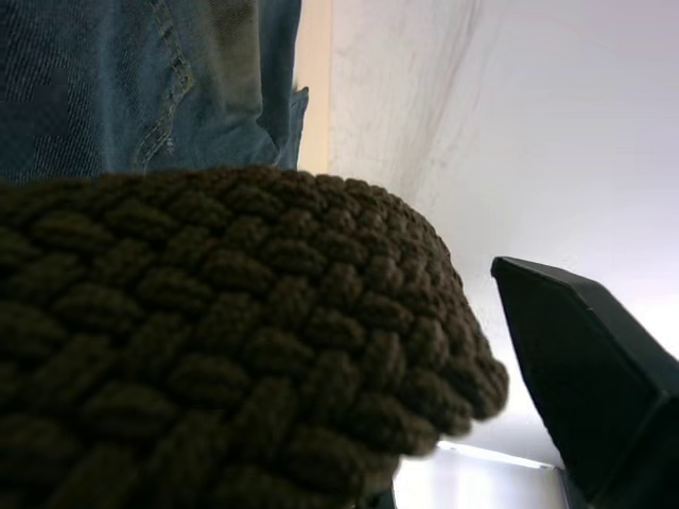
**Determine whether pixel <455, 367> or pixel <283, 64> is closer to the camera. Use a full sentence.**
Comparing pixel <455, 367> with pixel <283, 64>, the nearer to the camera is pixel <455, 367>.

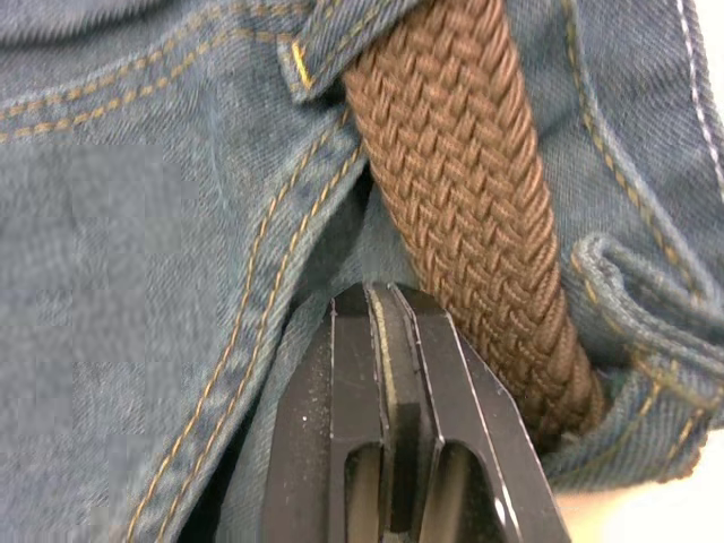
**Determine whether pixel <109, 326> or pixel <380, 516> is closer to the camera. Use a full sentence.**
Comparing pixel <109, 326> with pixel <380, 516>, the nearer to the camera is pixel <380, 516>.

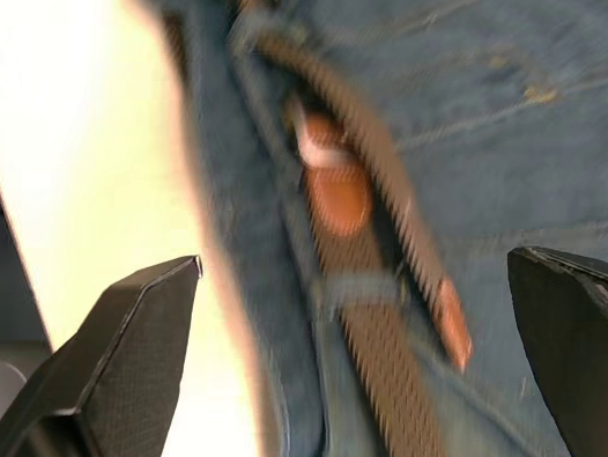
**Determine whether pixel <150, 159> or pixel <600, 325> is closer to the camera. Use a full sentence.**
Comparing pixel <150, 159> with pixel <600, 325>, the nearer to the camera is pixel <600, 325>.

